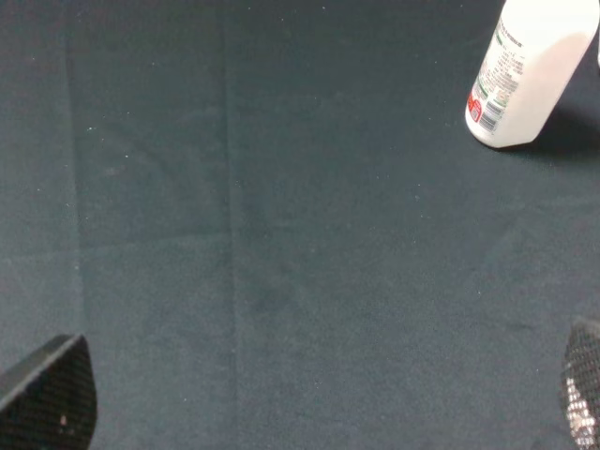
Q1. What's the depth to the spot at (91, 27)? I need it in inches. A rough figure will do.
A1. Around 19in.

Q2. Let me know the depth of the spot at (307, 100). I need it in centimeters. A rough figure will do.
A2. 45cm, roughly.

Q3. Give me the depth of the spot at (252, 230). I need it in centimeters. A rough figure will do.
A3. 39cm from the camera.

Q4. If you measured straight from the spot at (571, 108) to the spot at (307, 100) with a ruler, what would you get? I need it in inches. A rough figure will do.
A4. It comes to 8in.

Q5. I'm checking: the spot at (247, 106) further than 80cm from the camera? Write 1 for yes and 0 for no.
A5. 0

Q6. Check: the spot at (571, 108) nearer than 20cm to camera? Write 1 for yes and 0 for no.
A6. 0

